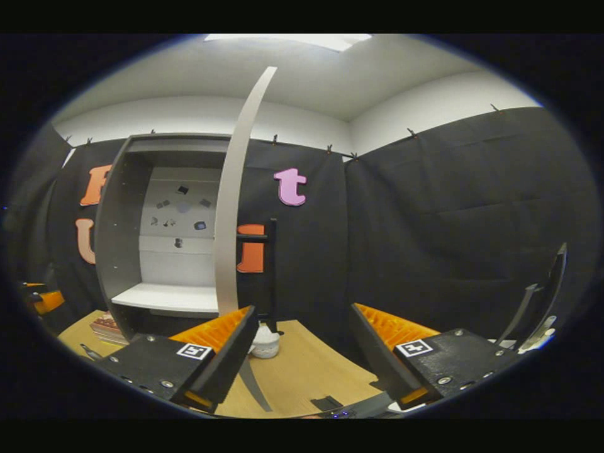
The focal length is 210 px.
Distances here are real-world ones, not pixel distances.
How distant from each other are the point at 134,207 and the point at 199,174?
13.59 inches

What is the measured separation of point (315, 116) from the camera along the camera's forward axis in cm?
216.1

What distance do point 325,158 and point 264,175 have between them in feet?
1.574

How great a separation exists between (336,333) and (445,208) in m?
1.053

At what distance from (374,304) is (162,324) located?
3.581ft

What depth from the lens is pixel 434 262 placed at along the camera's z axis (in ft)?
2.442

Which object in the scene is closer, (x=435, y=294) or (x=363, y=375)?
(x=363, y=375)

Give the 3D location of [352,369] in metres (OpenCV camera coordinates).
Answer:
(0.154, 0.480, 0.435)

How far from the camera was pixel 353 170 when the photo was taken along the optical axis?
52.34 inches

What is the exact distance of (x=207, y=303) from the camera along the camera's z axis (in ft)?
1.740

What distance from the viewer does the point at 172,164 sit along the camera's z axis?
26.32 inches

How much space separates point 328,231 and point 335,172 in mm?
483

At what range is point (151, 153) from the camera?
1.691 feet

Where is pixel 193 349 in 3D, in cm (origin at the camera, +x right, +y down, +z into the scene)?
(-5.0, 6.4, 6.5)

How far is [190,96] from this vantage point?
4.420ft

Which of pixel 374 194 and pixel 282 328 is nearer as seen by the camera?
pixel 282 328

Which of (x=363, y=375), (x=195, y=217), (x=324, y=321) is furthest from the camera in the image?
(x=324, y=321)

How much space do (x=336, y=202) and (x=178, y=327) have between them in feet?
3.968

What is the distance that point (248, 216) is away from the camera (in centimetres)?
107.6

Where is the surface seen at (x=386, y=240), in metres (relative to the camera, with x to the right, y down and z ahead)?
(0.462, 0.081, 1.017)

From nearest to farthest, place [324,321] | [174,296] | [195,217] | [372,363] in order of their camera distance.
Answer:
[372,363]
[174,296]
[195,217]
[324,321]

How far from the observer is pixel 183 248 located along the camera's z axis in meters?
0.718
